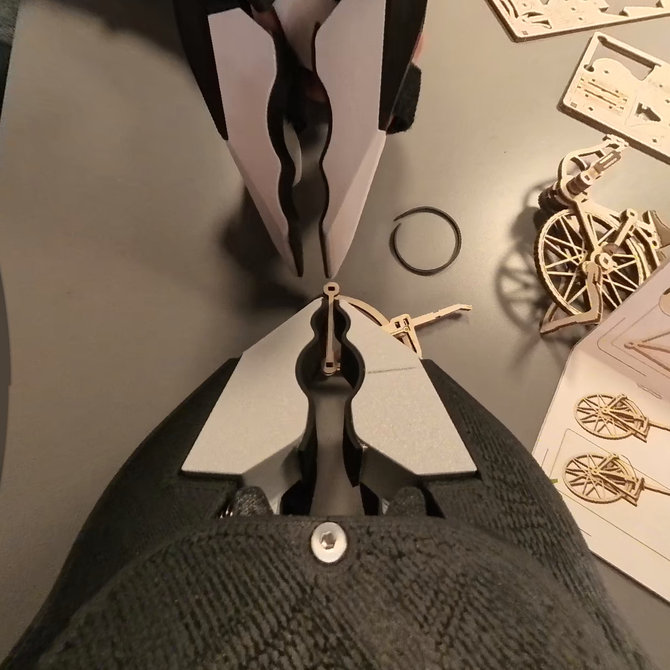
From the camera's point of view, which is nearer: the open instruction booklet at (619, 419) or point (162, 445)? Reply in plain English. -> point (162, 445)
Estimate how far from the lens the part-built wooden bicycle model at (599, 240) is. Reply in plain English. -> It's about 6.7 inches away.
Next: point (100, 8) or point (349, 146), which is closer to the camera? Reply in plain English. -> The nearer one is point (349, 146).
Which object has the greater depth, point (333, 202) or point (10, 116)? Reply in plain English. -> The farther one is point (10, 116).
Estimate, in the real 3D scene, the distance from point (118, 164) to the open instruction booklet at (619, 419). Reply in plain English. -> It comes to 11.9 inches.
what depth is point (430, 568) at
Reply in plain English. -> The camera is 1.9 inches from point (430, 568).
So how far away from us is point (118, 164) in this picture? Reply in plain English. -> 6.7 inches, roughly.
